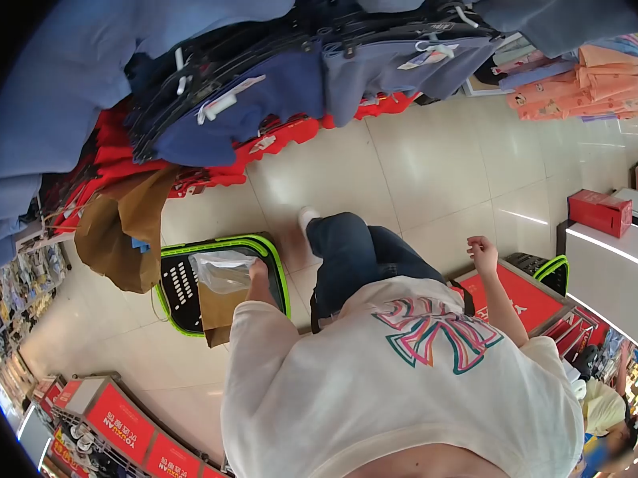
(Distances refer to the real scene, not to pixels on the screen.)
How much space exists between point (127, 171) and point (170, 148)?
0.954 feet

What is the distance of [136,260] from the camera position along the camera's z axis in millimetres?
490

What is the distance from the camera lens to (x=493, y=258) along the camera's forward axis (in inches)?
18.10

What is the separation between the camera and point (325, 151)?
3.584 feet

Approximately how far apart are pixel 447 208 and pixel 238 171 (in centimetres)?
106.1

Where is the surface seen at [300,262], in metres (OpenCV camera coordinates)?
(-0.096, 0.118, 1.238)

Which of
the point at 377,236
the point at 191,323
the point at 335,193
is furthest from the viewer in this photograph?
the point at 335,193

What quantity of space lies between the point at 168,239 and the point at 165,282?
0.407 m

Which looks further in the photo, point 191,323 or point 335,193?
point 335,193

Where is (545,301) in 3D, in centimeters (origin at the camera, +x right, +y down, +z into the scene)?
(99.0, 26.9, 70.0)

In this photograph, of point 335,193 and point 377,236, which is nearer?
point 377,236

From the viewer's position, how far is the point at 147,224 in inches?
15.47

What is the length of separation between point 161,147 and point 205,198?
90.3 cm

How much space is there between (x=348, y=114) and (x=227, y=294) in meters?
0.647

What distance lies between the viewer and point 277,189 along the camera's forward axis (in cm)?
113.1

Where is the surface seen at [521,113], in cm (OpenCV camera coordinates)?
(71.4, -47.4, 56.8)

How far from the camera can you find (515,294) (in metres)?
0.807

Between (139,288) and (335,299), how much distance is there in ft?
1.549

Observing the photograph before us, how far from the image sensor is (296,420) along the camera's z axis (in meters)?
0.157

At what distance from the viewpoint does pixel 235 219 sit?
1.173m

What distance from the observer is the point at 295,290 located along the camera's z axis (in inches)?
50.43

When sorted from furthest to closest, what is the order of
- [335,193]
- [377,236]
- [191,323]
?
[335,193]
[191,323]
[377,236]

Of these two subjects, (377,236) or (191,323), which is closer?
(377,236)
